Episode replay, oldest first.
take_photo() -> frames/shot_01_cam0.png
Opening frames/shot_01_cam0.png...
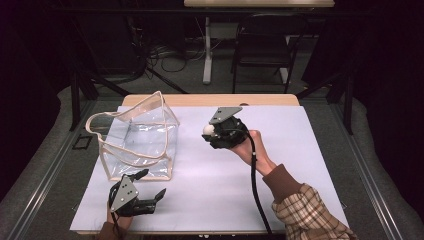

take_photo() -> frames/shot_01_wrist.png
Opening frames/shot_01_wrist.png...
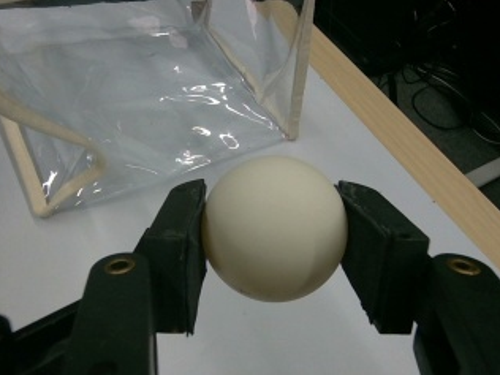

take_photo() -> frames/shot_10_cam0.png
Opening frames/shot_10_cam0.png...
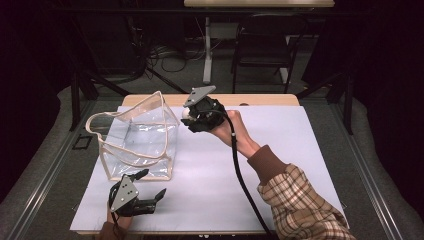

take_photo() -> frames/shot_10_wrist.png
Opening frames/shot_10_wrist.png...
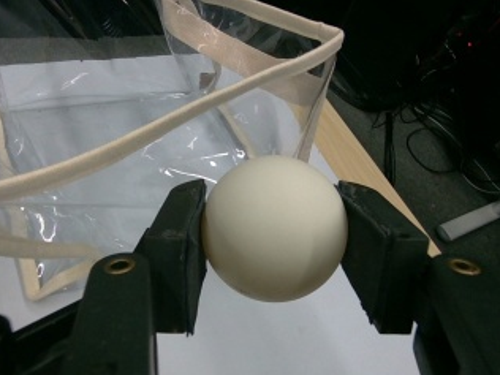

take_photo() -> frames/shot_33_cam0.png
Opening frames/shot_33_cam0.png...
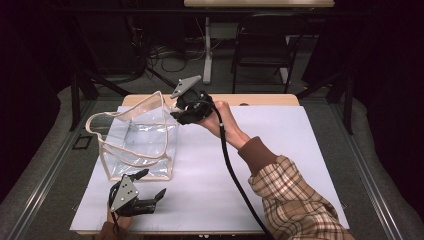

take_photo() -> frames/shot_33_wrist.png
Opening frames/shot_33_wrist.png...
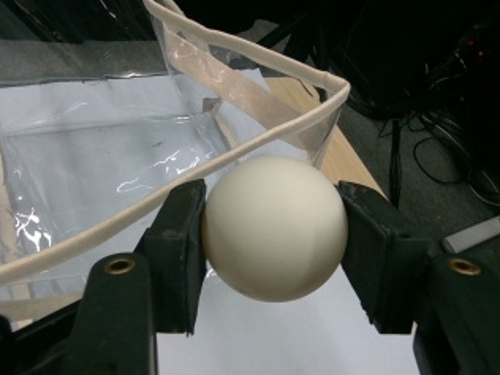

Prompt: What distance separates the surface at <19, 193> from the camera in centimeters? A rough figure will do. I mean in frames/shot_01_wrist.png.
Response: about 26 cm

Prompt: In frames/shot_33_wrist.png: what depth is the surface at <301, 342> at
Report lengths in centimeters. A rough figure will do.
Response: about 32 cm

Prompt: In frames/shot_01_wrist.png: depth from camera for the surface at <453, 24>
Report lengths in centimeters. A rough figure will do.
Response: about 159 cm

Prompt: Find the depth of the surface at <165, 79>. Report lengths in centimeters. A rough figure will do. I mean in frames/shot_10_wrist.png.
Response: about 43 cm

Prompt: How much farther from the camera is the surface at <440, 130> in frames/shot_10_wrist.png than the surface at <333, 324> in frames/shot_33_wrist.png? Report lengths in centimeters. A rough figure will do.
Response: 128 cm

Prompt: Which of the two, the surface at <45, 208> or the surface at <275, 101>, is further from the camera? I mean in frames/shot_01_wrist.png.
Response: the surface at <275, 101>

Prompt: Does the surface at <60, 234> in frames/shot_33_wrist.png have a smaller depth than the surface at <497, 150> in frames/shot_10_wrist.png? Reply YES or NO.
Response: YES

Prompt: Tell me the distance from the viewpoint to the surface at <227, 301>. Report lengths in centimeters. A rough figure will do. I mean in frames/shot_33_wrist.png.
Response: about 32 cm

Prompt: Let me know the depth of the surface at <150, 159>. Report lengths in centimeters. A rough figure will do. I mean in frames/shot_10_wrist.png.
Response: about 36 cm

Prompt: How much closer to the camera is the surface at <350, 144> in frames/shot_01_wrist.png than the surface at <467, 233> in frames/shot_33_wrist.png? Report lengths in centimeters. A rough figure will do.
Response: 93 cm

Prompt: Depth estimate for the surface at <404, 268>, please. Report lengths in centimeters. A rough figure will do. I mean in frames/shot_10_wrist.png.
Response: about 7 cm

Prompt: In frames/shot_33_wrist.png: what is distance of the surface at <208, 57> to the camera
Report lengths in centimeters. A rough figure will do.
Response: about 28 cm

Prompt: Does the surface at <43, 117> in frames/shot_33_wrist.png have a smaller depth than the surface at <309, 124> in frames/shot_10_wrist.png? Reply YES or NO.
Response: NO

